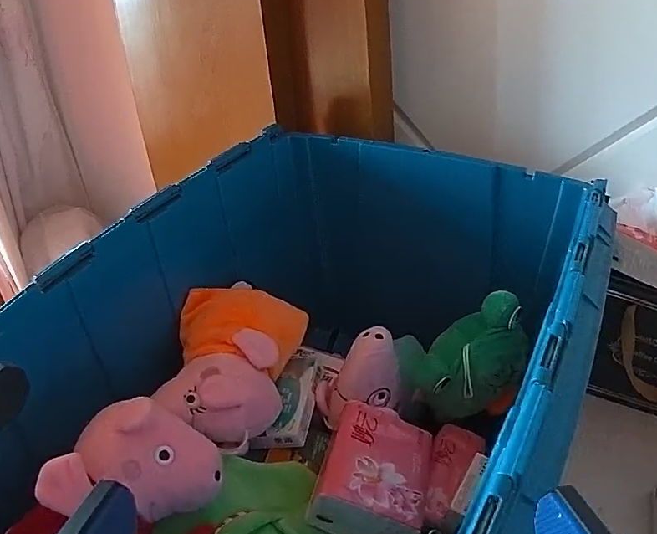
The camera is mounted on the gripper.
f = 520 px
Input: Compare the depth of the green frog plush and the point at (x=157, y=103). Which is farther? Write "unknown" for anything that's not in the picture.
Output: The point at (x=157, y=103)
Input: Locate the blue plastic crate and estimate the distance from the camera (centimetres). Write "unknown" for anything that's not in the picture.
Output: (x=533, y=380), 25 cm
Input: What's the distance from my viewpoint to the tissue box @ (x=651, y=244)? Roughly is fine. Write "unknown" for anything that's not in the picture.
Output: 49 cm
